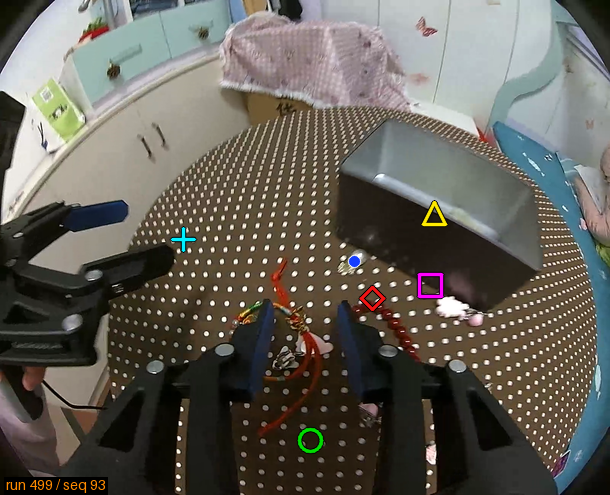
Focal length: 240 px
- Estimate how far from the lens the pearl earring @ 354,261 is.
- approx. 16.7cm
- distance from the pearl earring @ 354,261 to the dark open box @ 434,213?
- approx. 7.2cm
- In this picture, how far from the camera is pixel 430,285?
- approx. 15.2cm
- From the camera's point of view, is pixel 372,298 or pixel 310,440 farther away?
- pixel 372,298
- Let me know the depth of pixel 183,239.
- approx. 19.9cm
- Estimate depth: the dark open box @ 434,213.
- approx. 10.9cm
